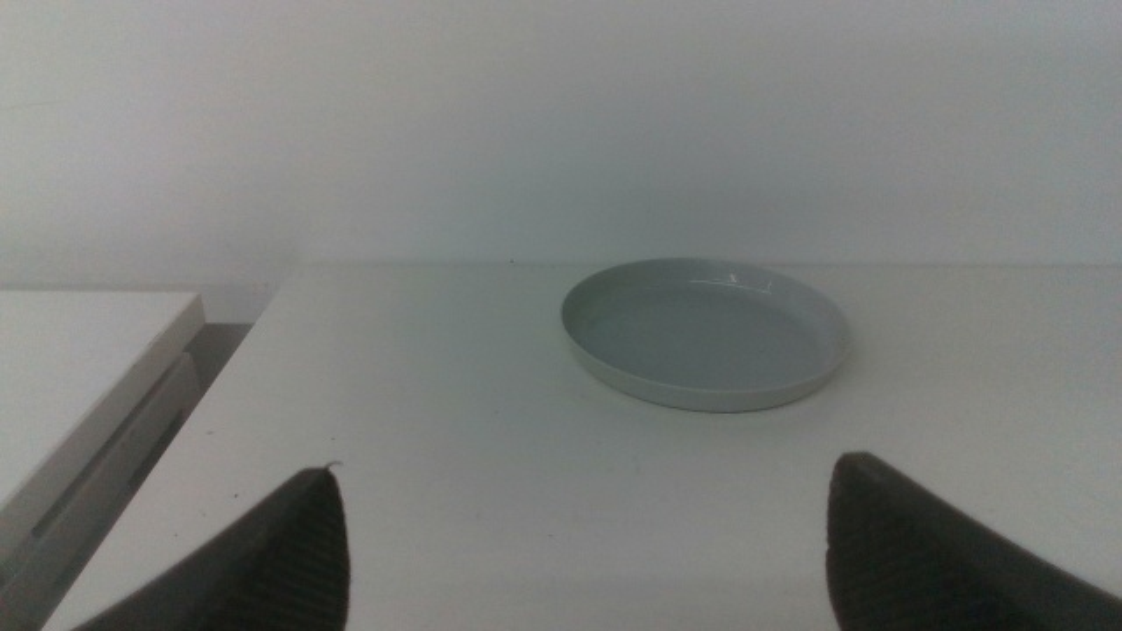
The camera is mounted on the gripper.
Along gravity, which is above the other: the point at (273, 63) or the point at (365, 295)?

point at (273, 63)

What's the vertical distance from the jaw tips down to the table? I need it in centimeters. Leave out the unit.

17.4

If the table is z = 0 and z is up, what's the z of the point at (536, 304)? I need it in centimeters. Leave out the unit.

0.0

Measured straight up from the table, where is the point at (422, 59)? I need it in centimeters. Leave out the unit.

16.0

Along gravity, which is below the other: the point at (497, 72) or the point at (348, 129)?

point at (348, 129)

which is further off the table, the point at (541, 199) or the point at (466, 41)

point at (466, 41)

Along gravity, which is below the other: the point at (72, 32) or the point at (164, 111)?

point at (164, 111)

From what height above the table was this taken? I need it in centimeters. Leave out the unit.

25.5

